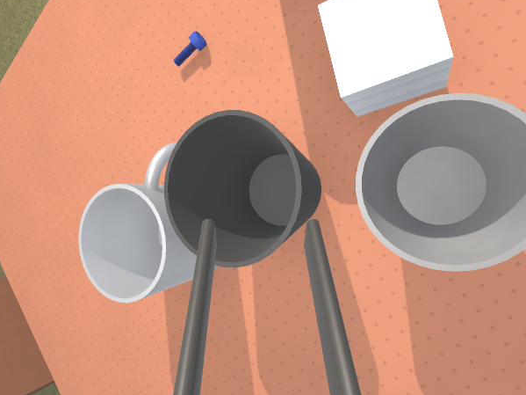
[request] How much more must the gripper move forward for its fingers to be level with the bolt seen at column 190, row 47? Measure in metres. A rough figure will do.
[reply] 0.22 metres forward.
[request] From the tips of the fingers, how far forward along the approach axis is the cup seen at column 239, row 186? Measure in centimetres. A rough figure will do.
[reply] I'd say 12 centimetres.
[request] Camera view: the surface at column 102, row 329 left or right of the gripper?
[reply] Left, that's it.
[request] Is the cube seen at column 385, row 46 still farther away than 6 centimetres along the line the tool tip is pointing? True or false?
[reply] True
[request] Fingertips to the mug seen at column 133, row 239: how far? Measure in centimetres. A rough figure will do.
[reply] Distance is 19 centimetres.
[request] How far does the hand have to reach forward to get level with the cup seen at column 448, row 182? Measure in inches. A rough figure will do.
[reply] About 3 inches, forward only.
